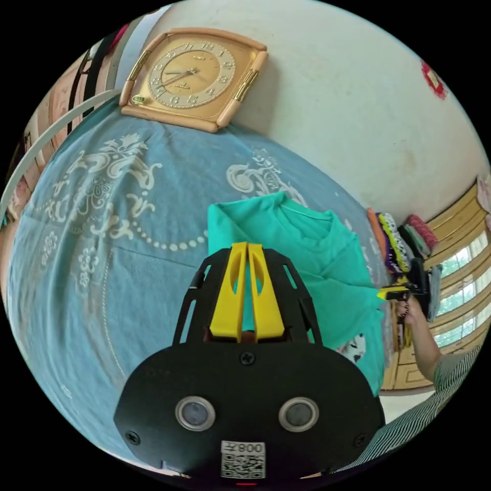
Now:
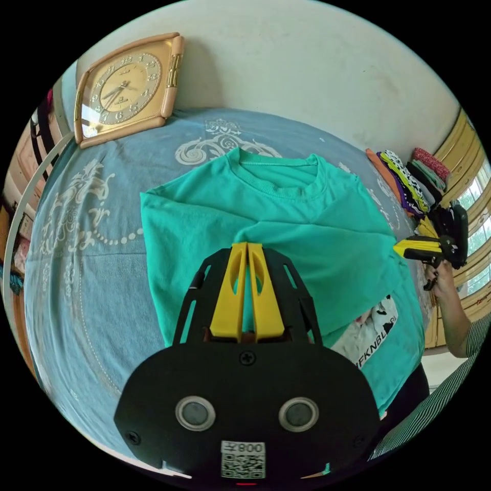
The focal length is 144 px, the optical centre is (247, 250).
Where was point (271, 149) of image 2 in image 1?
[300, 197]
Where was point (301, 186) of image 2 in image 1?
[318, 239]
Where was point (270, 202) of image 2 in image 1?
[297, 248]
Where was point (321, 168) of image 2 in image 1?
[334, 224]
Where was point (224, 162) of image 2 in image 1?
[271, 202]
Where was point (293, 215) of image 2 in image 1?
[310, 265]
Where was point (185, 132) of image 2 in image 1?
[234, 151]
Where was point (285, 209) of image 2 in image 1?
[306, 256]
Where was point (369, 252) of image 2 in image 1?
[353, 301]
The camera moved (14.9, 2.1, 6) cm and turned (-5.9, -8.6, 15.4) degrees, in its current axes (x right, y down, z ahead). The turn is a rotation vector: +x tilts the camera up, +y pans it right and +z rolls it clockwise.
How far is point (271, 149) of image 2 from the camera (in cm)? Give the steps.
In image 1: (300, 197)
Lens distortion: too large to triangulate
Depth ≈ 44.7 cm
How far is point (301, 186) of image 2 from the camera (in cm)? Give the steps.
In image 1: (318, 239)
Lens distortion: too large to triangulate
Depth ≈ 38.7 cm
